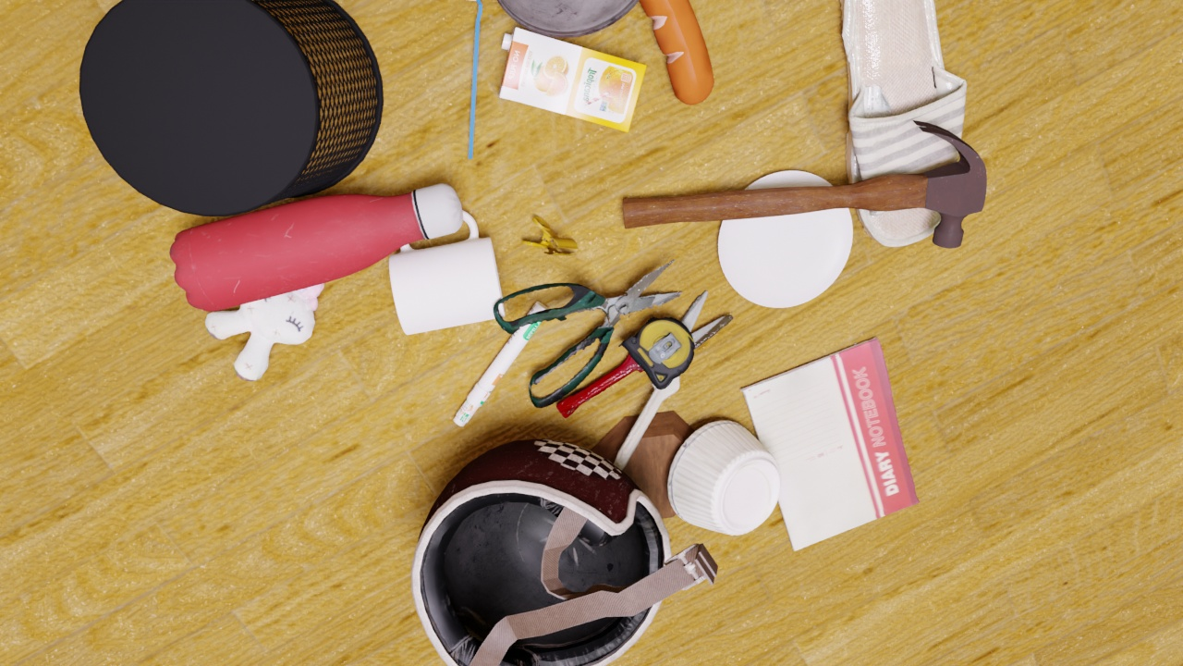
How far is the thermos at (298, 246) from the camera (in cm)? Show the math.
Edges: (174, 277), (460, 205)
Actual size across the view ≈ 25.2 cm
Size in pixels = √((460 - 174)² + (277 - 205)²) = 295 px
Focal length ≈ 850 px
Depth = focal length · actual size / size in pixels = 850 · 25.2 / 295 = 72.6 cm
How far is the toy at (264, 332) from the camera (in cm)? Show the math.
Edges: (204, 320), (324, 287)
Actual size across the view ≈ 11.3 cm
Size in pixels = √((324 - 204)² + (320 - 287)²) = 124 px
Depth = focal length · actual size / size in pixels = 850 · 11.3 / 124 = 77.5 cm
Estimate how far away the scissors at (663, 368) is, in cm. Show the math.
Edges: (705, 291), (621, 469)
Actual size across the view ≈ 19.5 cm
Size in pixels = √((705 - 621)² + (469 - 291)²) = 197 px
Depth = focal length · actual size / size in pixels = 850 · 19.5 / 197 = 84.1 cm
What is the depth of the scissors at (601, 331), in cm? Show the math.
Edges: (508, 333), (669, 262)
Actual size across the view ≈ 16.9 cm
Size in pixels = √((669 - 508)² + (333 - 262)²) = 176 px
Depth = focal length · actual size / size in pixels = 850 · 16.9 / 176 = 81.6 cm
